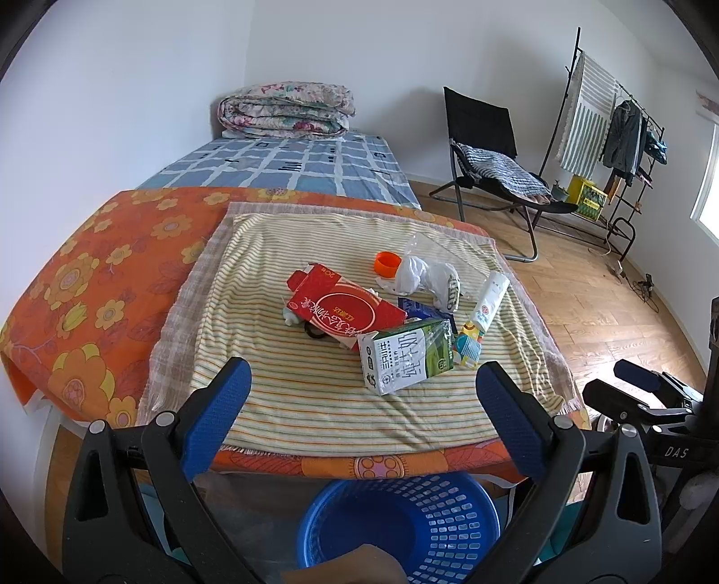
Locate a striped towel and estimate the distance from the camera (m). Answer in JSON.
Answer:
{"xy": [315, 395], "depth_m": 0.294}

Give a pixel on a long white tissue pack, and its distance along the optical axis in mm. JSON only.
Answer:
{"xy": [482, 314], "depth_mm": 387}

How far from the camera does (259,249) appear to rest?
0.464 metres

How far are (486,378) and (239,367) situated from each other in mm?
99

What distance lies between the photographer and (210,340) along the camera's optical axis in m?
0.305

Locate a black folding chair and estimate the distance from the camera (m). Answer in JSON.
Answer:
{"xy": [481, 123], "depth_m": 1.437}

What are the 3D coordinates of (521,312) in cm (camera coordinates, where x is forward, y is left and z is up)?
(47.4, -31.4, -5.6)

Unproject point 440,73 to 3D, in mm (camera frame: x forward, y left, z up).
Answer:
(1401, -535, 1413)

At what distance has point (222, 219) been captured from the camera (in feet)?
1.795

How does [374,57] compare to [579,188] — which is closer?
[374,57]

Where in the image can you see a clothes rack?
(578, 43)

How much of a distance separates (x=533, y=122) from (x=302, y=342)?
224.4 cm

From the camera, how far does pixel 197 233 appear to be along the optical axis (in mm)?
496

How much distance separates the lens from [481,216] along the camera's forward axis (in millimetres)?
1665

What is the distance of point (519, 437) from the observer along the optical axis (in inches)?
2.77

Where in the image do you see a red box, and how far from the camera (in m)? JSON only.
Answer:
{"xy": [345, 309], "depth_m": 0.343}

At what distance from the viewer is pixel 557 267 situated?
1352 millimetres

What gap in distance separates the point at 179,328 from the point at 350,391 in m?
0.241

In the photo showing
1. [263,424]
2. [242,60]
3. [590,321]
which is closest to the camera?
[263,424]

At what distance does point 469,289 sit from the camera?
493 millimetres

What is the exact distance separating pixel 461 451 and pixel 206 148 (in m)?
1.485

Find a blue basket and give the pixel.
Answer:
(403,524)

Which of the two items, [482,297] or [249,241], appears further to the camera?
[249,241]
